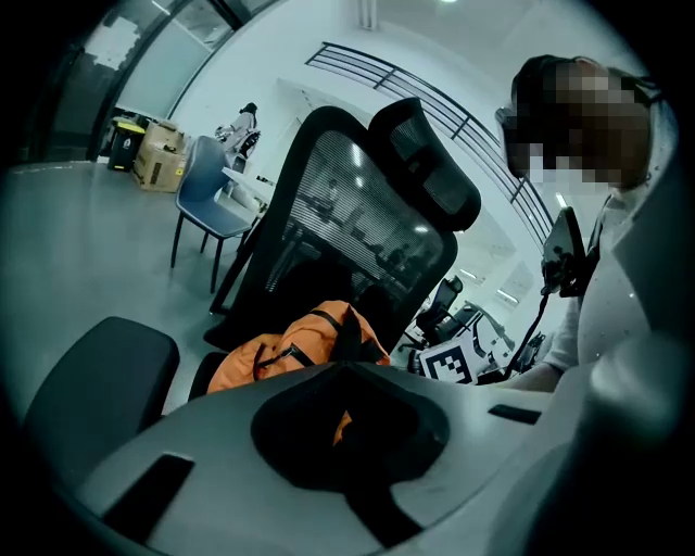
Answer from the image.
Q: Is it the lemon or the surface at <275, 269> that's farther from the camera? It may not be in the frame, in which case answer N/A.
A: N/A
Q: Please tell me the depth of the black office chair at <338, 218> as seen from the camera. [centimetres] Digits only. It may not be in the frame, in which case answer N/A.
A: 29.6
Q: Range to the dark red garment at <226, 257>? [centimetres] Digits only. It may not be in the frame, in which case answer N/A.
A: N/A
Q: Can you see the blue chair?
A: Yep
